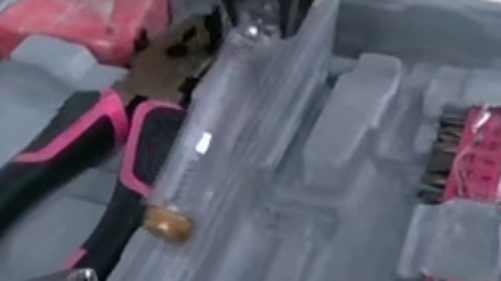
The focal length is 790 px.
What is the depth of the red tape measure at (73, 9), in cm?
31.3
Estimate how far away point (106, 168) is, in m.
0.26
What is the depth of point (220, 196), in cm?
22.8
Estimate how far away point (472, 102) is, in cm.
26.4
